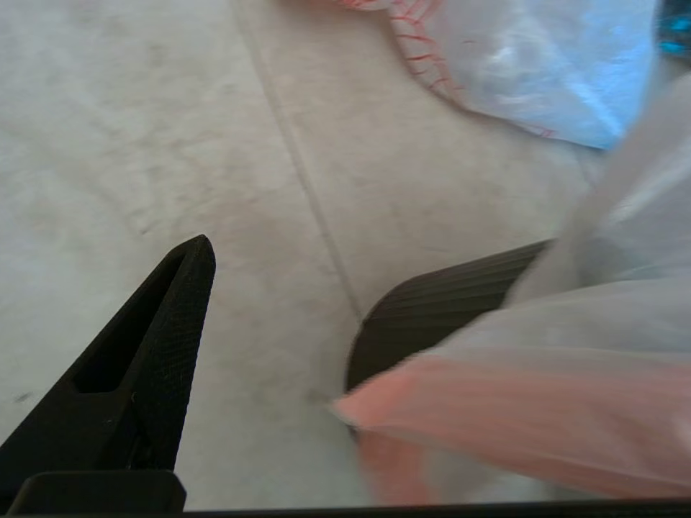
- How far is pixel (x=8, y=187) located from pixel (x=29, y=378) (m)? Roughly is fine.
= 0.12
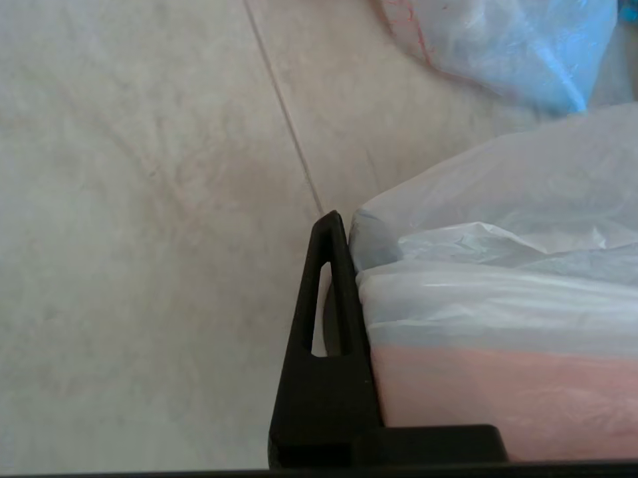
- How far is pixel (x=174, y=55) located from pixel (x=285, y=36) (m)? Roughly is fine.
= 0.10
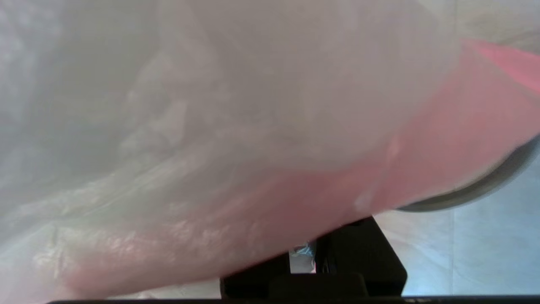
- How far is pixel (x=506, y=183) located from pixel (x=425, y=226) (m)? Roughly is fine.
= 0.14
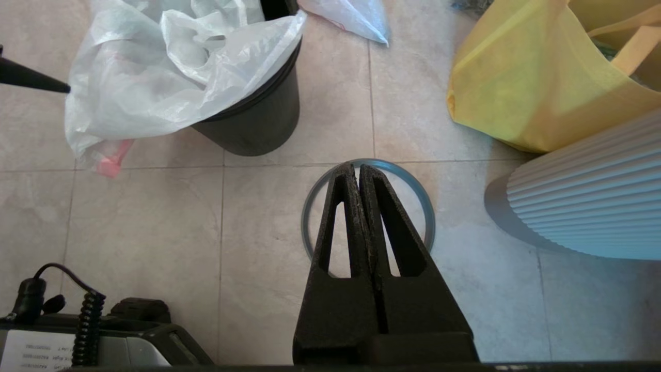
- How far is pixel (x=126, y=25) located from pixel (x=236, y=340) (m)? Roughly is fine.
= 0.52
